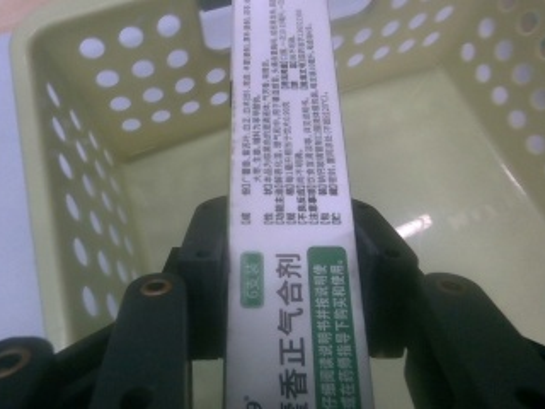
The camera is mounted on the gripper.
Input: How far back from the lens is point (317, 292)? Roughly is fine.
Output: 3 inches
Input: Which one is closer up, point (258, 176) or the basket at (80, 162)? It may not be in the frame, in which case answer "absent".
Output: point (258, 176)
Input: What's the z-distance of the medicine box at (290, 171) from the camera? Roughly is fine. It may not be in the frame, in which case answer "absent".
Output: 4 inches
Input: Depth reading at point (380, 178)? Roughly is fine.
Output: 8 inches
